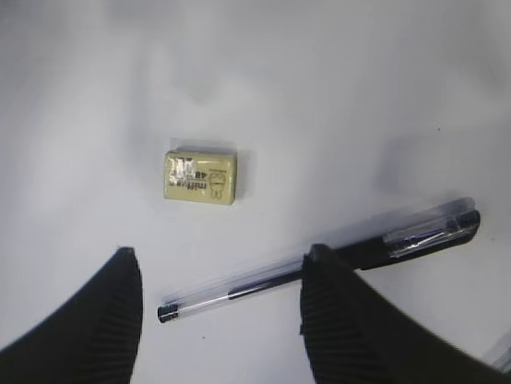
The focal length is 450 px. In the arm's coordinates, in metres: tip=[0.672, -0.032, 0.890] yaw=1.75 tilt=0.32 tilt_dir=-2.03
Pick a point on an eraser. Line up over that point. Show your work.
Eraser: at (202, 174)
Where the gripper would land: (268, 170)
Offset right in the image ≈ -0.028 m
Offset up in the image ≈ 0.000 m
Image right, in the arm's axes = (cos(yaw), sin(yaw)) = (cos(1.75), sin(1.75)) = (-0.178, 0.984)
Image up, in the arm's axes = (-sin(yaw), cos(yaw)) = (-0.984, -0.178)
Move = offset right × image right + offset up × image up = -0.028 × (-0.178, 0.984) + 0.000 × (-0.984, -0.178) = (0.005, -0.028) m
Target = tip + move = (0.672, -0.032) + (0.005, -0.028) = (0.677, -0.060) m
Distance to move = √(0.005² + (-0.028)²) = 0.028 m
Already lined up (within 0.02 m)? 0.028 ≥ 0.02, so no
